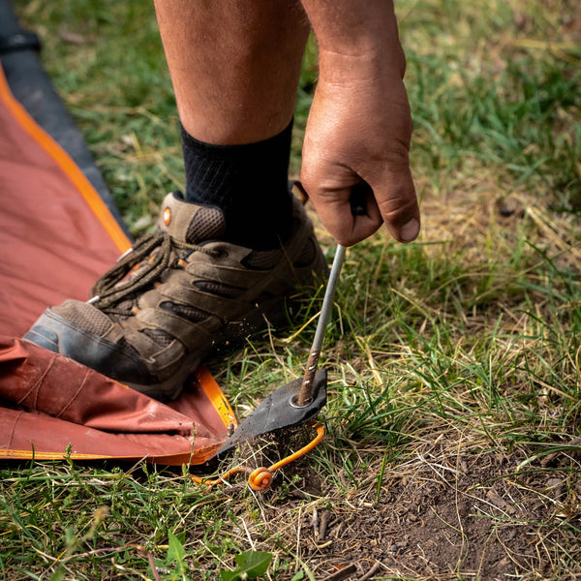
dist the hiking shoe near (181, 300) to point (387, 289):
8.6 inches
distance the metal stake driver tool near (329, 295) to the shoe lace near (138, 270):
8.7 inches
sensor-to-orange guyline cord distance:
30.1 inches
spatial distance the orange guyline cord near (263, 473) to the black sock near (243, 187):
10.3 inches
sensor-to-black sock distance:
34.7 inches
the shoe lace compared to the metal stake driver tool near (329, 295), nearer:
the metal stake driver tool
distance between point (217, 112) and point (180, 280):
6.1 inches
